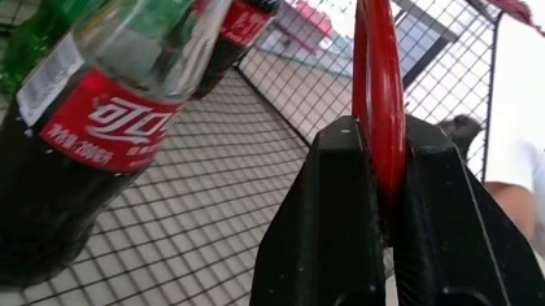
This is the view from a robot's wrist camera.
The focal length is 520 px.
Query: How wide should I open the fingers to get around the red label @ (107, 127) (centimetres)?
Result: 4 centimetres
